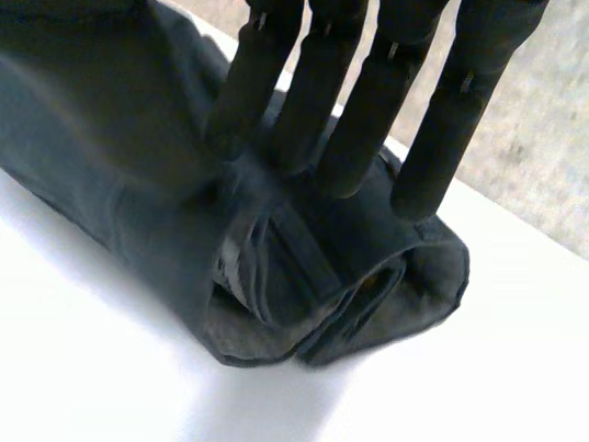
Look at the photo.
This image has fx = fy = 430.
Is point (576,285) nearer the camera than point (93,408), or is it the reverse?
point (93,408)
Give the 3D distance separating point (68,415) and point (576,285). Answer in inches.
19.6 inches
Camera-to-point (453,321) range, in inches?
12.9 inches
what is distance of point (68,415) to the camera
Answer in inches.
6.9 inches
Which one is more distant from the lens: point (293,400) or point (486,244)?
point (486,244)
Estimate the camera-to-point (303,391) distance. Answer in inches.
8.9 inches
